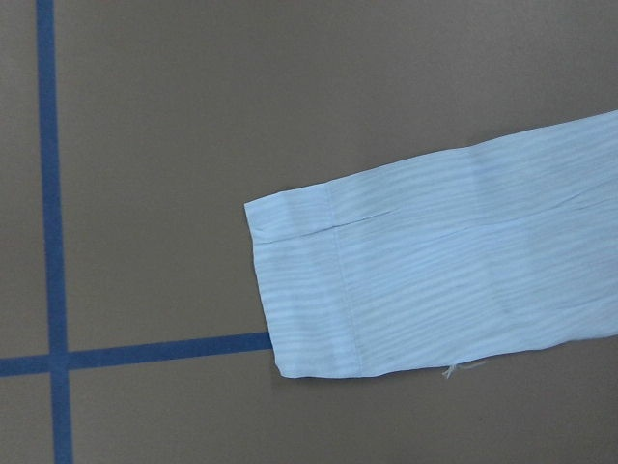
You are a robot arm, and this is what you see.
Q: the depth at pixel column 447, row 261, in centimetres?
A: 26.4cm
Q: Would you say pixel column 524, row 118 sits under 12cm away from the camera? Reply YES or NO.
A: NO
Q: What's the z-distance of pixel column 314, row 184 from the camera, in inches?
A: 10.4in
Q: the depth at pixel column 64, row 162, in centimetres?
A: 25.4cm
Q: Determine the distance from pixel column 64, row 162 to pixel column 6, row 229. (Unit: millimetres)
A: 48mm
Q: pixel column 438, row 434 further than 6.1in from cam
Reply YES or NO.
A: YES
